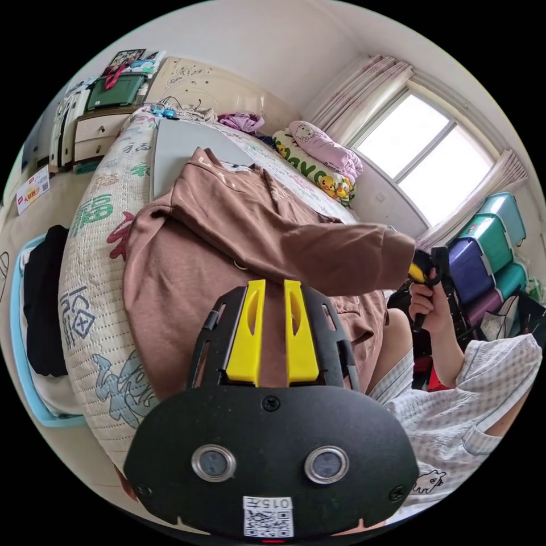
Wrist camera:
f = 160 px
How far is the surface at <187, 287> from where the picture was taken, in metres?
About 0.179 metres from the camera.
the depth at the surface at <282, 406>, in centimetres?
Close to 4.4 centimetres.
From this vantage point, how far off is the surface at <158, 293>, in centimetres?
Maybe 15.3 centimetres.
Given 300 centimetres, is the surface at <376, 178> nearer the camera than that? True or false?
true
